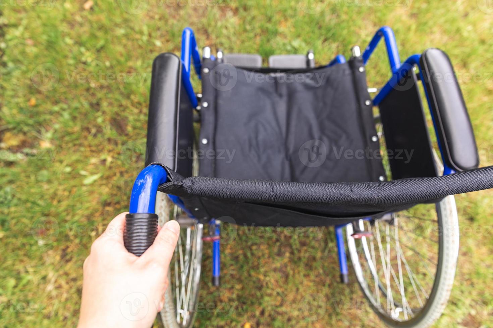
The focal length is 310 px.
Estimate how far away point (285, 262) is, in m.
0.92
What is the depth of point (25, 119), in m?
1.01
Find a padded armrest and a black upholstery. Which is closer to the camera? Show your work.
Padded armrest: at (169, 116), depth ≈ 51.5 cm
Black upholstery: at (288, 124), depth ≈ 75.2 cm
Comparison: 51.5 < 75.2
Closer to the camera: padded armrest
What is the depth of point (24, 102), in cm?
103.8
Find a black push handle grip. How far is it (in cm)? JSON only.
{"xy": [139, 232], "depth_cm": 39.4}
